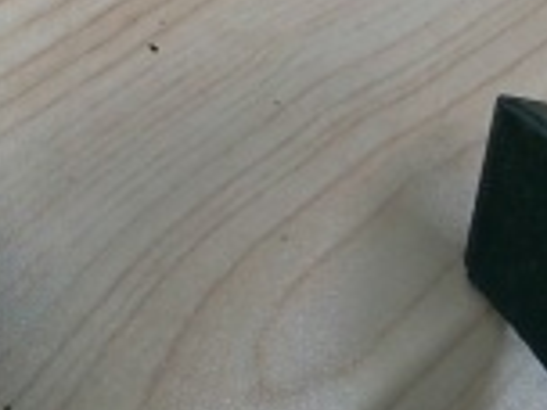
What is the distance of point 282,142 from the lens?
11.0cm

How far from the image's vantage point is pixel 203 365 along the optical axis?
0.097 metres

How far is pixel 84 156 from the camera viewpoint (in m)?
0.103

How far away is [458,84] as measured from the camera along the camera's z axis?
4.68 inches

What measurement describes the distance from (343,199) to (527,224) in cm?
2.6

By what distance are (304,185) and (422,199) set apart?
1.6 cm

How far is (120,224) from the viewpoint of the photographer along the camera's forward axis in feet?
0.331

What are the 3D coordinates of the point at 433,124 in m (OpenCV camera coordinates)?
(0.022, -0.012, 0.115)

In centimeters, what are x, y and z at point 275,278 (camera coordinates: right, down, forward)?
(0.0, 0.9, 10.3)

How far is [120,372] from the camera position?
9.4 centimetres

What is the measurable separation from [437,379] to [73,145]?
5.5 cm

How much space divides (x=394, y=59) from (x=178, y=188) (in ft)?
0.126

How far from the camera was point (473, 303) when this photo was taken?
0.106m

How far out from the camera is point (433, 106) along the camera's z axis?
4.60 inches

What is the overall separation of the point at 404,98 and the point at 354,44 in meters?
0.011

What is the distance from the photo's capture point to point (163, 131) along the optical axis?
10.7 centimetres

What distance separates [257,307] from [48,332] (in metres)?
0.026

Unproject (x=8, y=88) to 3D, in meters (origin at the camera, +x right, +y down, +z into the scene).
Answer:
(-0.037, -0.016, 0.105)
